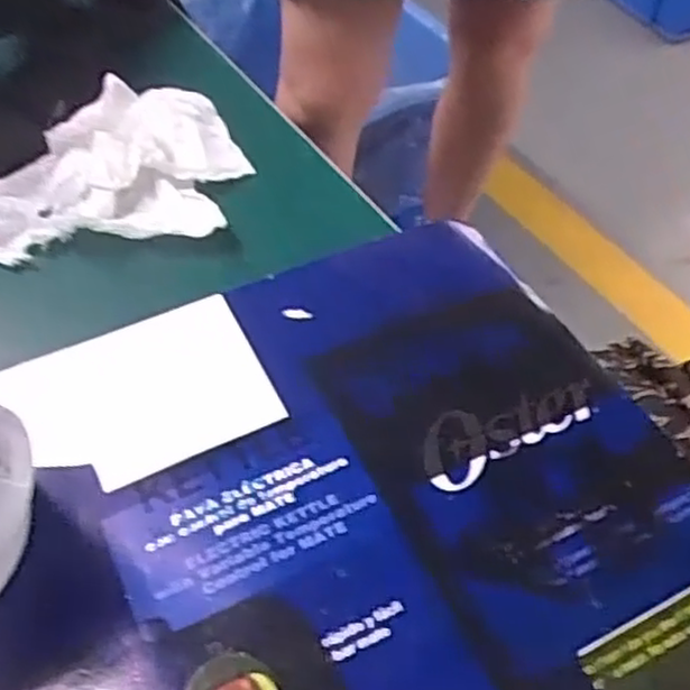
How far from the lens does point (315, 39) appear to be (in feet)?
2.546

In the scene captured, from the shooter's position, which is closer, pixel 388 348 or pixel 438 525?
pixel 438 525

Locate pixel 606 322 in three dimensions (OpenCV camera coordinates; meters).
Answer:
(0.422, -0.036, 1.333)

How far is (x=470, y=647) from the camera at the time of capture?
0.232m

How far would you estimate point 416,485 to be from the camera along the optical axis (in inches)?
10.34

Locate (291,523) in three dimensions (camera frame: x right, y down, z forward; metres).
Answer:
(-0.016, 0.055, 0.253)

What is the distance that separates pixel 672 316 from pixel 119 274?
119.1 centimetres

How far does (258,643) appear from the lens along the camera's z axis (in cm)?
23.0

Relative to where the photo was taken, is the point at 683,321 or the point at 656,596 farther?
the point at 683,321

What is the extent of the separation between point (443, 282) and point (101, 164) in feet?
0.462

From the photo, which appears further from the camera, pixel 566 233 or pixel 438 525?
pixel 566 233

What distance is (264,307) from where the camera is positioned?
11.89 inches

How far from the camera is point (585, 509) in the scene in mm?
260

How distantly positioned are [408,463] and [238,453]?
0.181ft

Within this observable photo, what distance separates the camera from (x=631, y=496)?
0.864 ft

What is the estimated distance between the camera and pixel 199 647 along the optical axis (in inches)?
8.99

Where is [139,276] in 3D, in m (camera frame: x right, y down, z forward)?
(-0.076, -0.026, 0.307)

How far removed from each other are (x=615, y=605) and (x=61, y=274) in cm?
22.0

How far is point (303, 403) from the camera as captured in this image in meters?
0.278

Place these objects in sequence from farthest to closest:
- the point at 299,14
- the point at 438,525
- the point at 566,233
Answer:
the point at 566,233
the point at 299,14
the point at 438,525

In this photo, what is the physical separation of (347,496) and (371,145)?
89.2cm

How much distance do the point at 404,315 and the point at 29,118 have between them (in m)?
0.187

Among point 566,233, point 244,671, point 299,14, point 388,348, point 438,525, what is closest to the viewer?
point 244,671
